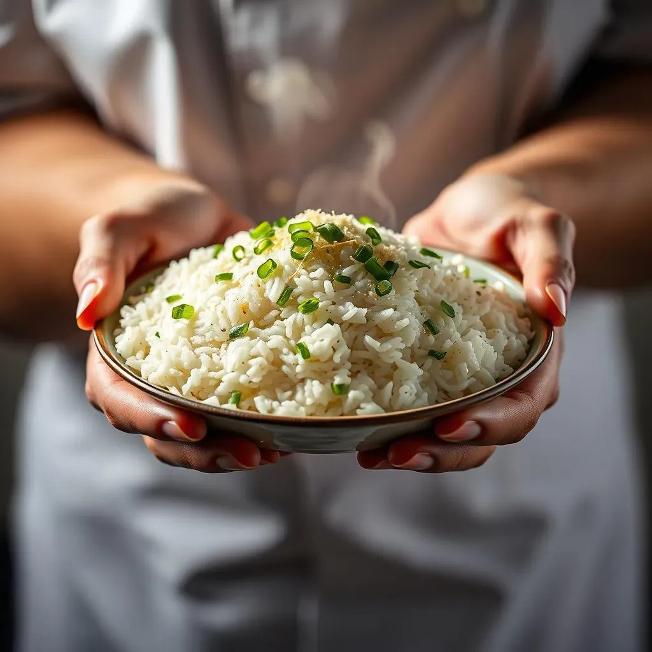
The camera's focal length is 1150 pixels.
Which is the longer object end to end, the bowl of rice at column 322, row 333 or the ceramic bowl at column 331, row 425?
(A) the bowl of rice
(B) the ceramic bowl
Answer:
A
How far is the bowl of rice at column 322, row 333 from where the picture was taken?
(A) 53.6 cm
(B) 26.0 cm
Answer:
A
